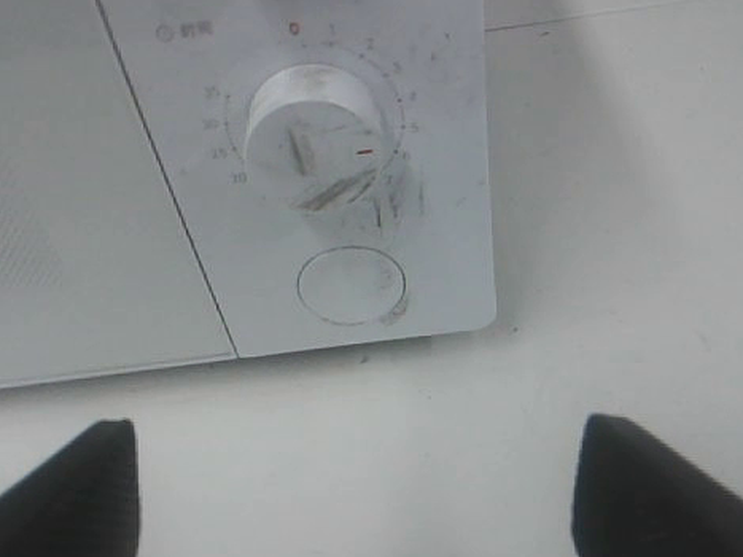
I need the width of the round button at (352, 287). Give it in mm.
about 35 millimeters
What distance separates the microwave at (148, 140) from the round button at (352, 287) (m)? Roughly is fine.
about 0.08 meters
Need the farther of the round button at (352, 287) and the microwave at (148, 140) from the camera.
the round button
